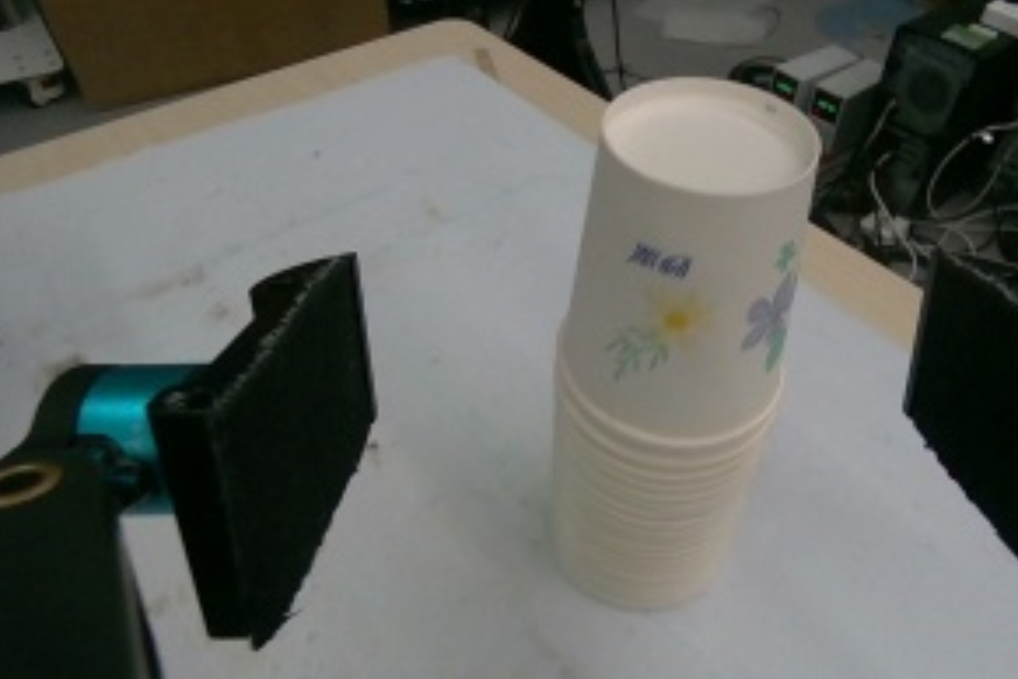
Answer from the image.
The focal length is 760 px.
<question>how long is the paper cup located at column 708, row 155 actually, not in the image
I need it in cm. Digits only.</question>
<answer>9.5</answer>
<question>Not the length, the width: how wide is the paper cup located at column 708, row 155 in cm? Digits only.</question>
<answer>5.6</answer>
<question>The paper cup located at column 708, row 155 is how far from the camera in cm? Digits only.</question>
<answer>18.3</answer>
